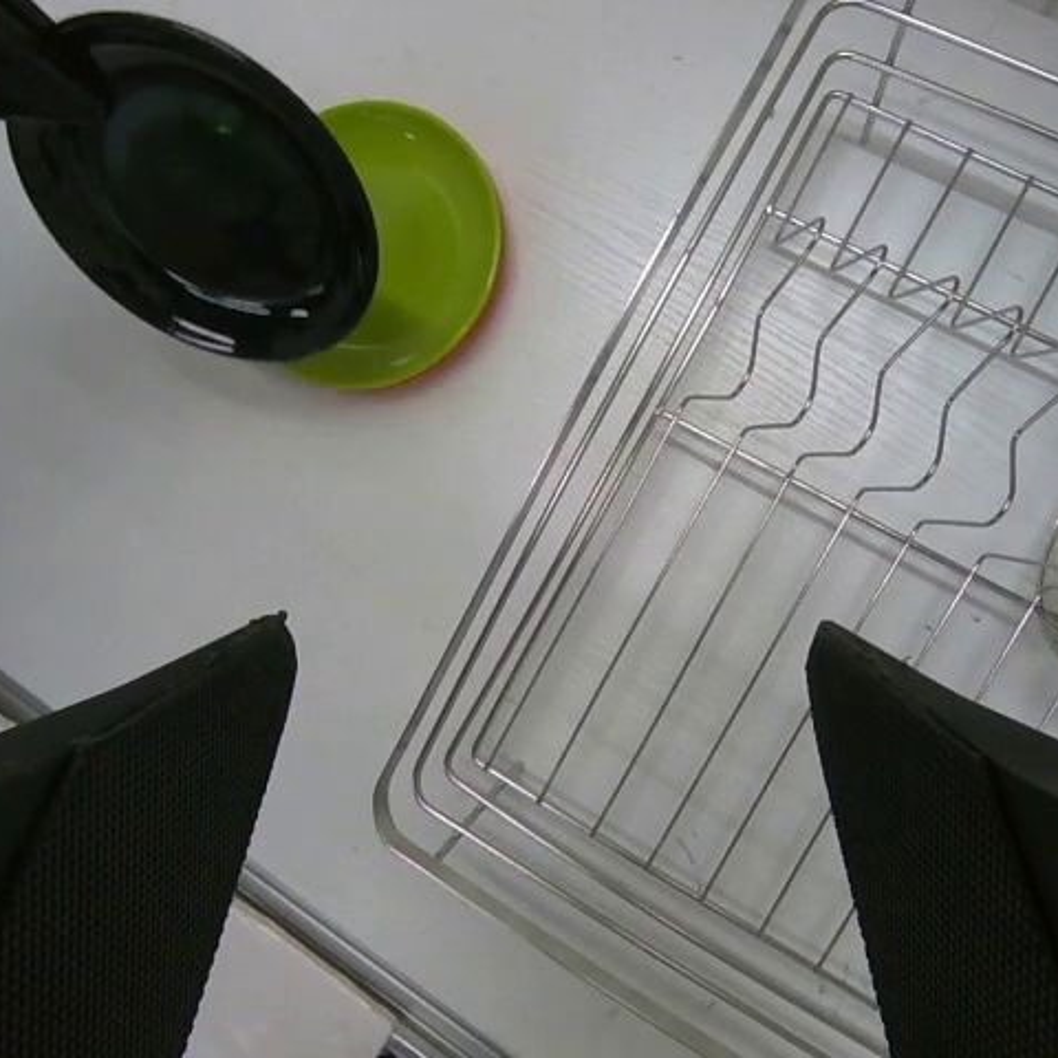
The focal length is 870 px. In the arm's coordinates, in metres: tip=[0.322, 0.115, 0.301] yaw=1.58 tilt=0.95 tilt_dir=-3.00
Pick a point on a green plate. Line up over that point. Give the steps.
Green plate: at (430, 188)
Where the gripper would land: (677, 603)
Offset right in the image ≈ -0.129 m
Offset up in the image ≈ 0.217 m
Image right, in the arm's axes = (cos(yaw), sin(yaw)) = (cos(1.58), sin(1.58)) = (-0.009, 1.000)
Image up, in the arm's axes = (-sin(yaw), cos(yaw)) = (-1.000, -0.009)
Move = offset right × image right + offset up × image up = -0.129 × (-0.009, 1.000) + 0.217 × (-1.000, -0.009) = (-0.216, -0.131) m
Target = tip + move = (0.322, 0.115) + (-0.216, -0.131) = (0.106, -0.016) m
Distance to move = √((-0.216)² + (-0.131)²) = 0.253 m
Lined up to begin with (within 0.02 m)? 0.253 ≥ 0.02, so no
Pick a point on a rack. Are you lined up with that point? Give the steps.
Rack: at (944, 258)
Where the gripper would land: (677, 603)
Offset right in the image ≈ 0.129 m
Offset up in the image ≈ 0.167 m
Image right, in the arm's axes = (cos(yaw), sin(yaw)) = (cos(1.58), sin(1.58)) = (-0.009, 1.000)
Image up, in the arm's axes = (-sin(yaw), cos(yaw)) = (-1.000, -0.009)
Move = offset right × image right + offset up × image up = 0.129 × (-0.009, 1.000) + 0.167 × (-1.000, -0.009) = (-0.168, 0.127) m
Target = tip + move = (0.322, 0.115) + (-0.168, 0.127) = (0.154, 0.242) m
Distance to move = √((-0.168)² + 0.127²) = 0.211 m
Lined up (within 0.02 m)? 0.211 ≥ 0.02, so no
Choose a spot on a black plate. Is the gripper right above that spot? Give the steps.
Black plate: at (214, 208)
Where the gripper would land: (677, 603)
Offset right in the image ≈ -0.190 m
Offset up in the image ≈ 0.170 m
Image right, in the arm's axes = (cos(yaw), sin(yaw)) = (cos(1.58), sin(1.58)) = (-0.009, 1.000)
Image up, in the arm's axes = (-sin(yaw), cos(yaw)) = (-1.000, -0.009)
Move = offset right × image right + offset up × image up = -0.190 × (-0.009, 1.000) + 0.170 × (-1.000, -0.009) = (-0.168, -0.192) m
Target = tip + move = (0.322, 0.115) + (-0.168, -0.192) = (0.154, -0.077) m
Distance to move = √((-0.168)² + (-0.192)²) = 0.255 m
Lined up (within 0.02 m)? 0.255 ≥ 0.02, so no
